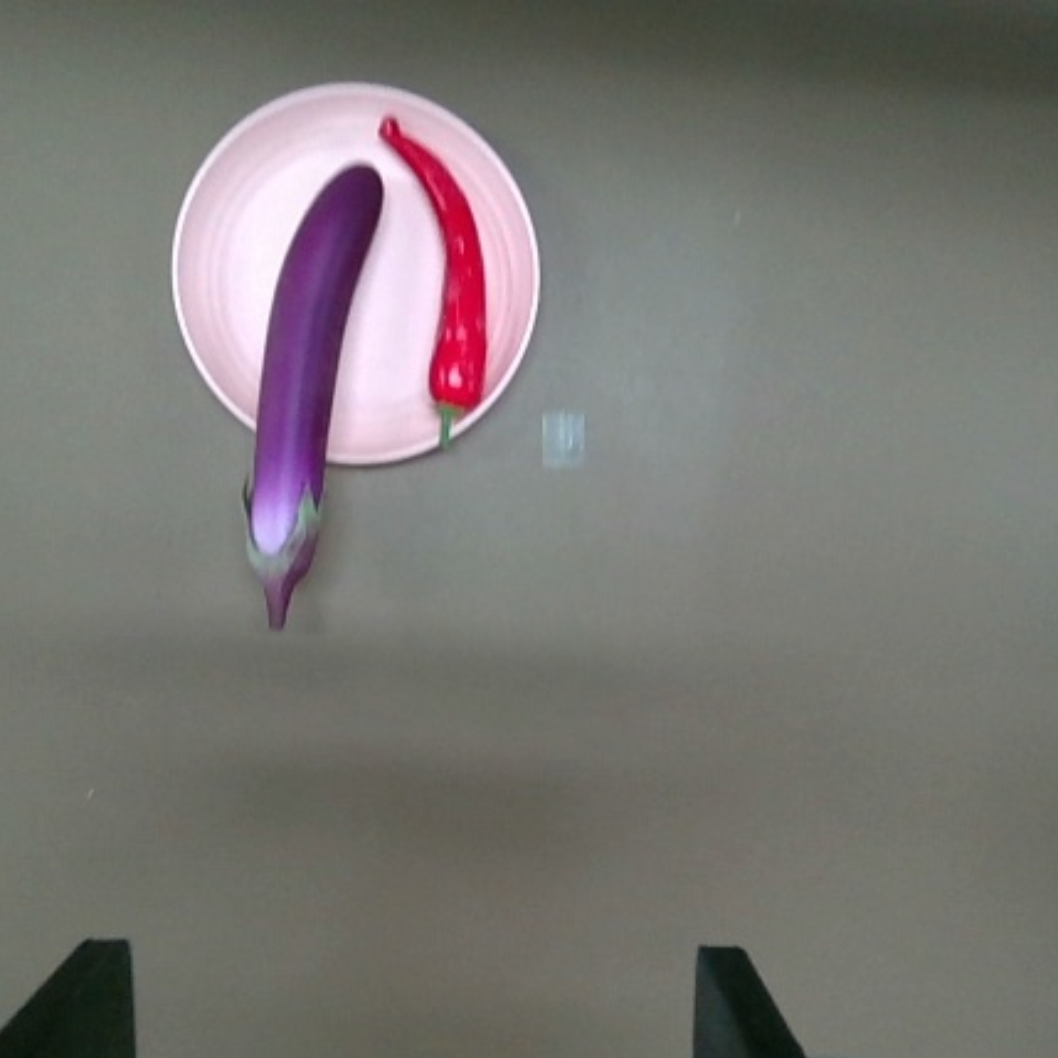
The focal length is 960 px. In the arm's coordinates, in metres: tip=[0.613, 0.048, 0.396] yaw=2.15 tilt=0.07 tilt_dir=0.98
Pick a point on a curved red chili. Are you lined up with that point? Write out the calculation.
Curved red chili: pixel (457, 376)
Spot straight below the gripper: (443, 606)
Gap right in the picture ≈ 0.011 m
Gap up in the picture ≈ 0.130 m
Picture right, in the arm's axes = (cos(yaw), sin(yaw)) = (cos(2.15), sin(2.15)) = (-0.547, 0.837)
Picture up, in the arm's axes = (-sin(yaw), cos(yaw)) = (-0.837, -0.547)
Move = gap right · picture right + gap up · picture up = 0.011 · (-0.547, 0.837) + 0.130 · (-0.837, -0.547) = (-0.115, -0.062) m
Target = tip + move = (0.613, 0.048) + (-0.115, -0.062) = (0.498, -0.014) m
Length of the move = √((-0.115)² + (-0.062)²) = 0.131 m
Lined up (within 0.02 m)? 0.131 ≥ 0.02, so no
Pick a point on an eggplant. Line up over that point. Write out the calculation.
Eggplant: pixel (331, 245)
Spot straight below the gripper: (443, 606)
Gap right in the picture ≈ -0.053 m
Gap up in the picture ≈ 0.197 m
Picture right, in the arm's axes = (cos(yaw), sin(yaw)) = (cos(2.15), sin(2.15)) = (-0.547, 0.837)
Picture up, in the arm's axes = (-sin(yaw), cos(yaw)) = (-0.837, -0.547)
Move = gap right · picture right + gap up · picture up = -0.053 · (-0.547, 0.837) + 0.197 · (-0.837, -0.547) = (-0.136, -0.152) m
Target = tip + move = (0.613, 0.048) + (-0.136, -0.152) = (0.477, -0.104) m
Length of the move = √((-0.136)² + (-0.152)²) = 0.204 m
Already lined up (within 0.02 m)? 0.204 ≥ 0.02, so no
